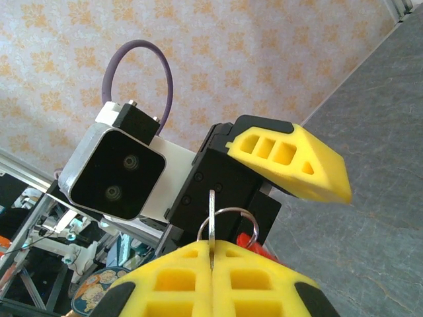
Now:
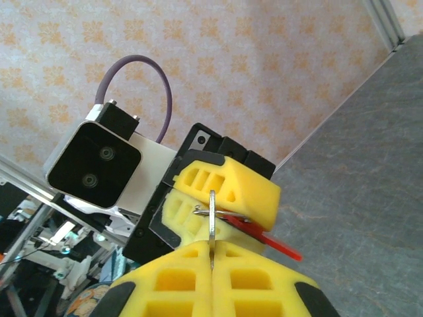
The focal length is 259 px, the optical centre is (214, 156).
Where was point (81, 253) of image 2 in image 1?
[90, 237]
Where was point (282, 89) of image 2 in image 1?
[282, 67]
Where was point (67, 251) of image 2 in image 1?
[72, 237]
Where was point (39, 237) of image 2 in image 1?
[43, 225]
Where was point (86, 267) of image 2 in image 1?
[92, 252]
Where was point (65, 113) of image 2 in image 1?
[57, 100]
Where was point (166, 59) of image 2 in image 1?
[159, 40]
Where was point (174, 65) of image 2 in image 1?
[168, 45]
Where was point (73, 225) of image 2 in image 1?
[75, 213]
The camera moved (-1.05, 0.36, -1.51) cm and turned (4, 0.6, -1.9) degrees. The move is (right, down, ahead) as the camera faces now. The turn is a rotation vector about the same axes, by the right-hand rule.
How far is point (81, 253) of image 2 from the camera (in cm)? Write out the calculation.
Same point in image 1: (90, 237)
Lens distortion: small
With the camera's turn undone = (90, 237) rotated by (-4, -0.6, 1.9) degrees = (81, 253)
Parallax in x = 81 - 81 = 0 px, too small to triangulate
Estimated depth ≈ 128.0 cm
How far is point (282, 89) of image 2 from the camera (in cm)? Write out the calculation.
Same point in image 1: (282, 67)
Lens distortion: small
With the camera's turn undone = (282, 67) rotated by (-4, -0.6, 1.9) degrees = (280, 89)
Parallax in x = 280 - 282 = -2 px, too small to triangulate
Estimated depth ≈ 76.8 cm
